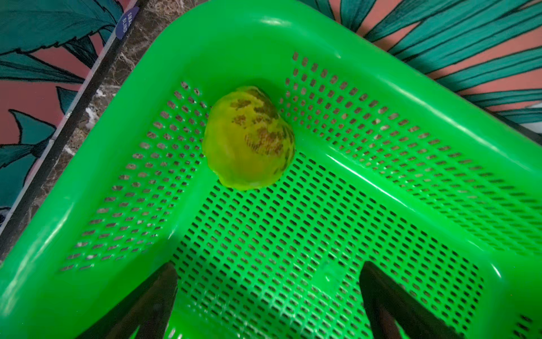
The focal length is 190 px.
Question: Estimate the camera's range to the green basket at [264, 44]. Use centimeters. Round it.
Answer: 13 centimeters

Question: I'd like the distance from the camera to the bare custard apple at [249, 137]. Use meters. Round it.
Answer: 0.13 meters

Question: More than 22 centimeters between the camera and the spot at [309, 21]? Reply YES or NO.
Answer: NO

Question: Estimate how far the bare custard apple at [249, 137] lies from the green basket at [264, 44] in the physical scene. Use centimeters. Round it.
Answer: 6 centimeters

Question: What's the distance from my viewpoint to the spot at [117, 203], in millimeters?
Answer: 120 millimeters

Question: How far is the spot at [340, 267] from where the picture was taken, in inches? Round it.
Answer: 7 inches

